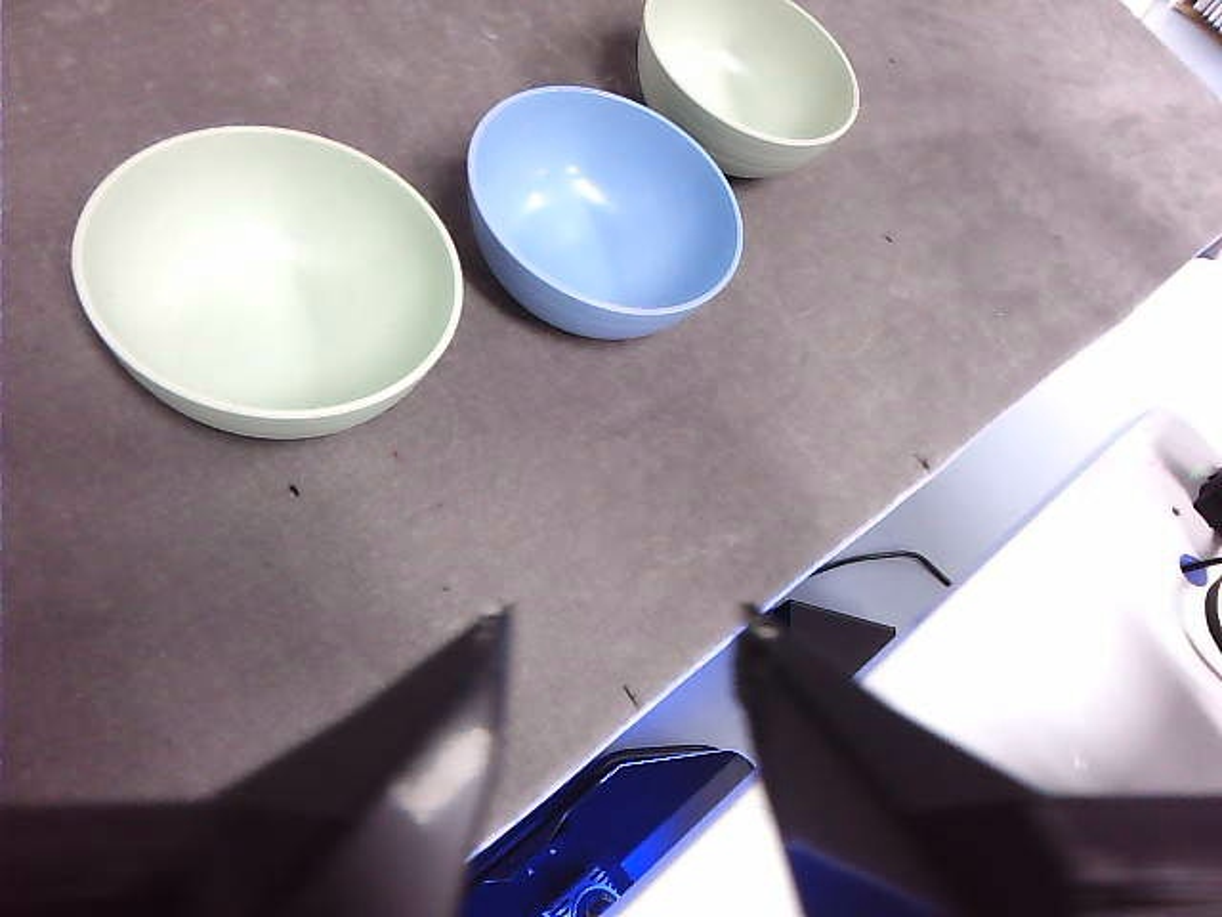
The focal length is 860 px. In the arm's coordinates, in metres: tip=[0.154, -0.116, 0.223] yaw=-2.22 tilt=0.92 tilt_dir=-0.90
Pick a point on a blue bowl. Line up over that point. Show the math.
Blue bowl: at (608, 224)
Going straight down, the gripper lands at: (435, 845)
Error right in the picture ≈ 0.059 m
Error up in the picture ≈ 0.309 m
Picture right, in the arm's axes = (cos(yaw), sin(yaw)) = (cos(-2.22), sin(-2.22)) = (-0.605, -0.797)
Picture up, in the arm's axes = (-sin(yaw), cos(yaw)) = (0.797, -0.605)
Move = error right × picture right + error up × picture up = 0.059 × (-0.605, -0.797) + 0.309 × (0.797, -0.605) = (0.211, -0.234) m
New position = tip + move = (0.154, -0.116) + (0.211, -0.234) = (0.365, -0.350) m
Length of the move = √(0.211² + (-0.234)²) = 0.315 m
Lined up already (within 0.02 m)? 0.315 ≥ 0.02, so no
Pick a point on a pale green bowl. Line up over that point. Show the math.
Pale green bowl: at (264, 276)
Going straight down, the gripper lands at: (435, 845)
Error right in the picture ≈ -0.099 m
Error up in the picture ≈ 0.223 m
Picture right, in the arm's axes = (cos(yaw), sin(yaw)) = (cos(-2.22), sin(-2.22)) = (-0.605, -0.797)
Picture up, in the arm's axes = (-sin(yaw), cos(yaw)) = (0.797, -0.605)
Move = error right × picture right + error up × picture up = -0.099 × (-0.605, -0.797) + 0.223 × (0.797, -0.605) = (0.238, -0.056) m
New position = tip + move = (0.154, -0.116) + (0.238, -0.056) = (0.392, -0.172) m
Length of the move = √(0.238² + (-0.056)²) = 0.244 m
Lined up already (within 0.02 m)? 0.244 ≥ 0.02, so no
